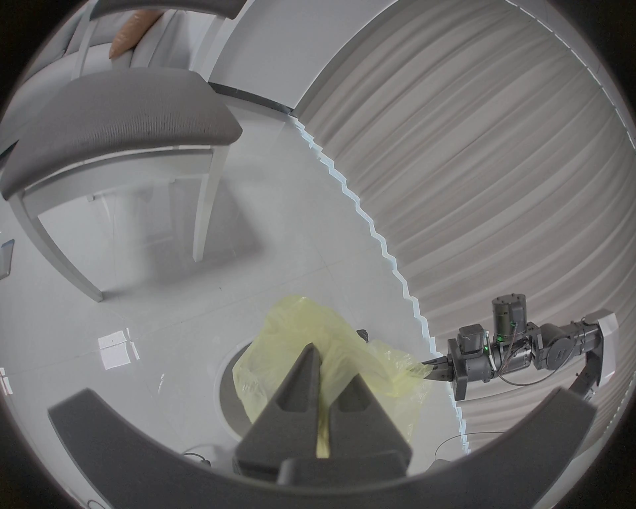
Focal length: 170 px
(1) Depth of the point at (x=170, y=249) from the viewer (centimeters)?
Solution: 44.0 cm
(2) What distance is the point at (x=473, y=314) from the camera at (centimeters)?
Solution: 91.9 cm
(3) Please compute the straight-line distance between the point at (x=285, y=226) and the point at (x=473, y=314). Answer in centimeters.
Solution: 136.7 cm
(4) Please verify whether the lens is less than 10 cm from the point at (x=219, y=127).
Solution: no
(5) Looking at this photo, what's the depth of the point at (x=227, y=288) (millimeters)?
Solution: 510 mm
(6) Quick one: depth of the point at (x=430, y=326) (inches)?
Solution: 45.9 in
